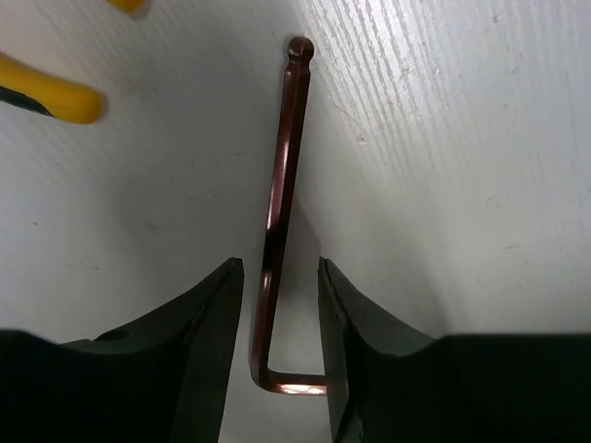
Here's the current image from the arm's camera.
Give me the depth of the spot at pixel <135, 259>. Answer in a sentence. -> The z-distance from the camera to the spot at pixel <135, 259> is 15.3cm.
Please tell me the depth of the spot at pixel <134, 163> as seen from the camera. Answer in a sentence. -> The camera is separated from the spot at pixel <134, 163> by 13.4cm.
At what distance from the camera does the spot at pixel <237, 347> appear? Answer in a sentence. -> The estimated depth of the spot at pixel <237, 347> from the camera is 18.0cm.
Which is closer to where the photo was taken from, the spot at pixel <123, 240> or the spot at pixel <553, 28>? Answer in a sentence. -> Looking at the spot at pixel <123, 240> and the spot at pixel <553, 28>, what sits nearer the lens is the spot at pixel <553, 28>.
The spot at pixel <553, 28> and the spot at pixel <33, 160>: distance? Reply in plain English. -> Straight-line distance, the spot at pixel <553, 28> to the spot at pixel <33, 160>: 17.8cm.
